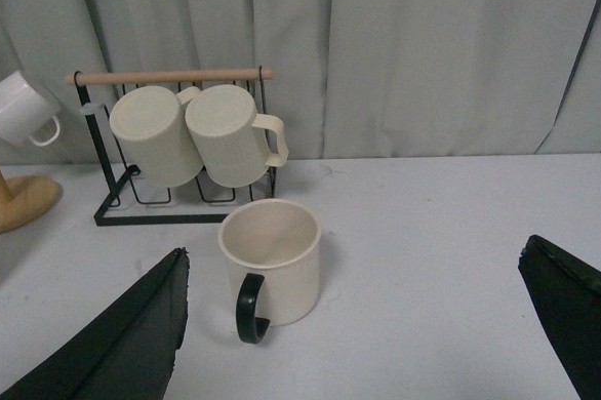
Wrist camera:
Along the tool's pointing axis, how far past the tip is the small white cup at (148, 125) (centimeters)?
Looks like 30 cm.
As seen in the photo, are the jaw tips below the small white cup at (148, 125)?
Yes.
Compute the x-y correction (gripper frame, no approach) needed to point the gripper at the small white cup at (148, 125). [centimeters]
You'd move 17 cm left and 11 cm down.
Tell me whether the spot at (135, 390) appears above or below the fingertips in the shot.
In the shot, the spot at (135, 390) is below the fingertips.
